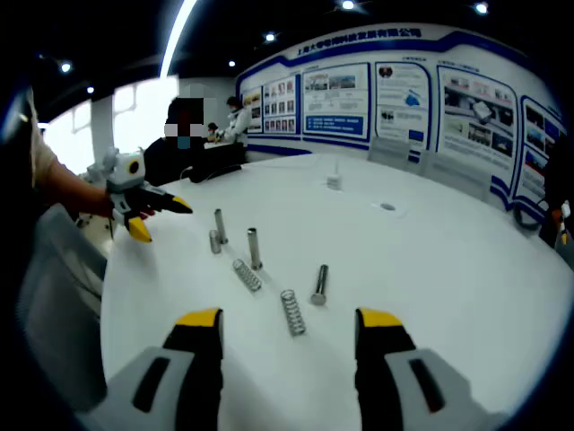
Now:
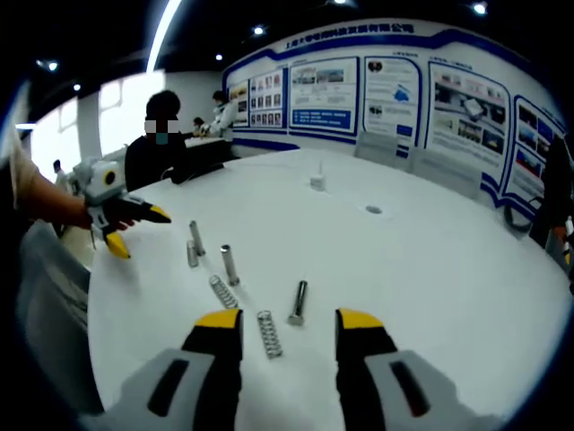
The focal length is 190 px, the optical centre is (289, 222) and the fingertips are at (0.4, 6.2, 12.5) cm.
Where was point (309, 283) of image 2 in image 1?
[329, 267]
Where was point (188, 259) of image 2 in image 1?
[211, 246]
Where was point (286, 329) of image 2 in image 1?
[309, 308]
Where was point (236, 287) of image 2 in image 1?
[259, 271]
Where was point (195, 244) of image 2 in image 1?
[218, 233]
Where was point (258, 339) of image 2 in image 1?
[282, 318]
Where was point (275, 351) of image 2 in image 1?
[299, 328]
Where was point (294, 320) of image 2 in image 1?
[317, 298]
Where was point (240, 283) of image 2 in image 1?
[262, 267]
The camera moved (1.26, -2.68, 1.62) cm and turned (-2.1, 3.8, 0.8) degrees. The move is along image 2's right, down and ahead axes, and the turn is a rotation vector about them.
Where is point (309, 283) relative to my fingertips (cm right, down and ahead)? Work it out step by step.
In image 1: (329, 267)
Lens distortion: small
Without the rotation = (329, 267) rotated by (2.1, -3.8, -0.8) degrees = (316, 259)
Parallax in y = 259 - 283 = -24 px
Pixels from centre = 259 - 222 = 37 px
Depth = (focal length · move down - pixels from centre · move ahead) / parallax = (190 · (-2.68) - 37 · 1.62) / (-24) = (-509.2 - 59.94) / (-24) = -569.14 / (-24) = 23.7 cm
Right of the camera ≈ 2.5 cm
Down from the camera ≈ 7.9 cm
From the fingertips = (right, down, depth) - fingertips = (2.5, 7.9, 23.7) - (0.4, 6.2, 12.5) = (2.1, 1.7, 11.2) cm
Between the fingers? no
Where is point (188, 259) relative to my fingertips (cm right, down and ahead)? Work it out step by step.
In image 1: (211, 246)
Lens distortion: too large to triangulate
Depth by eye ≈ 25.7 cm
Right of the camera ≈ -15.5 cm
Down from the camera ≈ 5.6 cm
From the fingertips = (right, down, depth) - fingertips = (-15.5, 5.6, 25.7) - (0.4, 6.2, 12.5) = (-15.9, -0.6, 13.2) cm
Between the fingers? no
